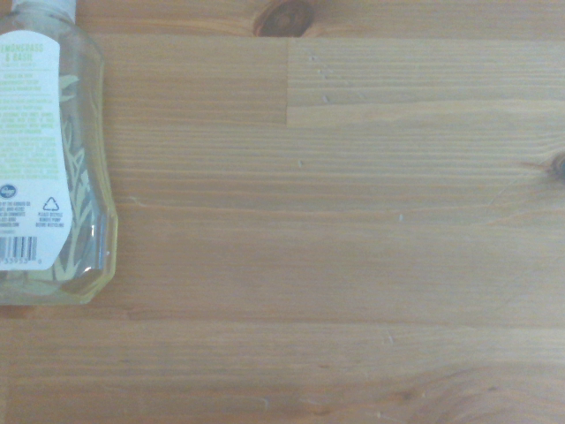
Point to the sanitizer, then give the depth in mm.
Answer: (53, 159), 232 millimetres
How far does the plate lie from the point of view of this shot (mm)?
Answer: I'd need a view that shows the plate, and this one doesn't.
